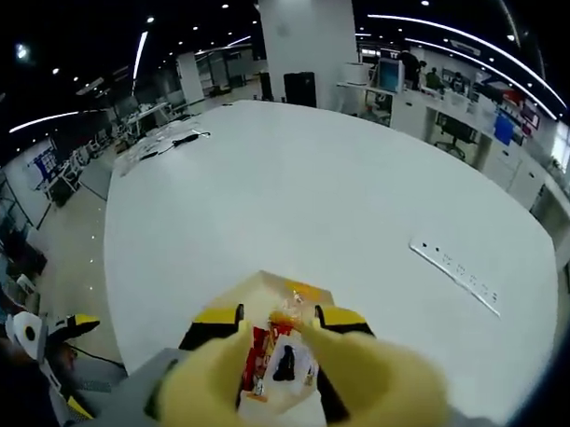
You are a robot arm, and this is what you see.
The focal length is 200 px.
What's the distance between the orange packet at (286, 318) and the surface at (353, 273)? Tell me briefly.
Around 13 cm.
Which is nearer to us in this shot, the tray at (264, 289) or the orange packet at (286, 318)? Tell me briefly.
The orange packet, it seems.
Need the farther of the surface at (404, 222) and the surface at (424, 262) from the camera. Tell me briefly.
The surface at (404, 222).
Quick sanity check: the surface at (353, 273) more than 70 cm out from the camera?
No
